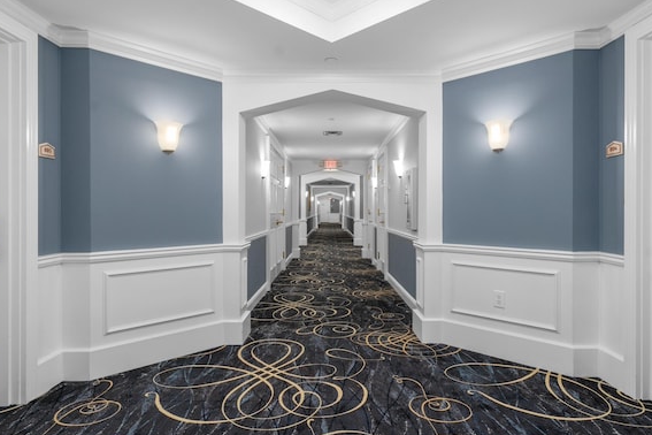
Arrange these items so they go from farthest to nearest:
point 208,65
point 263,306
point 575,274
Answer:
point 263,306 > point 208,65 > point 575,274

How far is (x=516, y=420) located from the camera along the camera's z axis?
2.49 metres

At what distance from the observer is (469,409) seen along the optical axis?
2.64 m

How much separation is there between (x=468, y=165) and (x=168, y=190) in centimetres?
284

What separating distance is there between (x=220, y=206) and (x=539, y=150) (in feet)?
9.83

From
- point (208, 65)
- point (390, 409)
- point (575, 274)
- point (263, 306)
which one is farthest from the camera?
point (263, 306)

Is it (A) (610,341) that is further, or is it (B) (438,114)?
(B) (438,114)

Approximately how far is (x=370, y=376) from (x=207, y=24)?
10.0 feet

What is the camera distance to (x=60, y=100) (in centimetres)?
313

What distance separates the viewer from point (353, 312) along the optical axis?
5.10 metres

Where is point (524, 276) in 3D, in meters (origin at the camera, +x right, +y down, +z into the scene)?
(1.76, 0.52, 3.41)

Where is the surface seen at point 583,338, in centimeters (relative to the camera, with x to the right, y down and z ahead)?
(212, 100, 317)

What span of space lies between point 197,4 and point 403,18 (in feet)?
4.83

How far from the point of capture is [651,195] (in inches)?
106

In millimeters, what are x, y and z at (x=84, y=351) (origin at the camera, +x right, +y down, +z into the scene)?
(-1929, 1071, 3164)

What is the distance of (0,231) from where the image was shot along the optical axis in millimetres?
2716

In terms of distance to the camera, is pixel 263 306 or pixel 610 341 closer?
pixel 610 341

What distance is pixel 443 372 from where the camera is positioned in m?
3.22

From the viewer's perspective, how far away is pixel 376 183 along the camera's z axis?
9.27 metres

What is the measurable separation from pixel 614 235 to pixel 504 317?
113 cm

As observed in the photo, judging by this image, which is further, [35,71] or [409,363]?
[409,363]

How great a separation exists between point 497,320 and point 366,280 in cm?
394

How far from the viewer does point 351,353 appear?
12.0 ft
